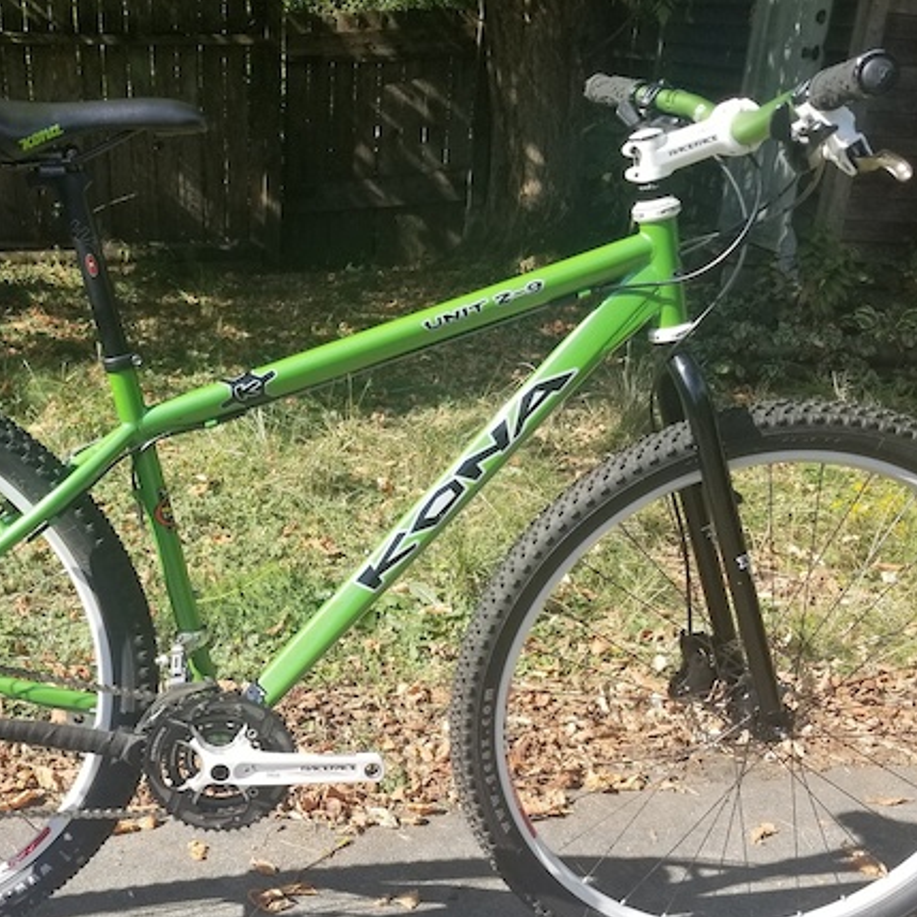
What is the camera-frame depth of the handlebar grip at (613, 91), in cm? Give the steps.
Edges: (584, 86), (635, 94)
Actual span across the line of sight ≈ 6.2 cm
Span in the image = √((635 − 584)² + (94 − 86)²) = 52 px
Focal length ≈ 1280 px
Depth = focal length × actual span ÷ span in the image = 1280 × 6.2 ÷ 52 = 152.6 cm
